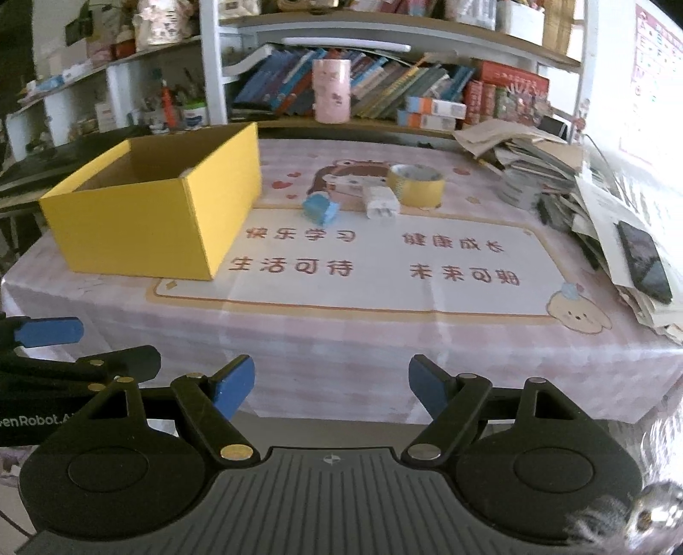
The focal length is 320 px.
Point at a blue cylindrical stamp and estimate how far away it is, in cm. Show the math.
Pixel: (320, 207)
Edge pixels: (310, 220), (330, 197)
Span in the image = √((330 - 310)² + (220 - 197)²) = 30 px
Real span ≈ 4.0 cm
Depth = focal length · real span / span in the image = 320 · 4.0 / 30 = 42.7 cm
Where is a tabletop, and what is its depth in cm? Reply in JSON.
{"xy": [341, 341], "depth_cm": 27.3}
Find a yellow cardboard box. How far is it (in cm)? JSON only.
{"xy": [141, 213], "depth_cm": 26.9}
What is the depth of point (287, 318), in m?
0.288
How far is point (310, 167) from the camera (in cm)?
56.9
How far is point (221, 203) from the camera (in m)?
0.329
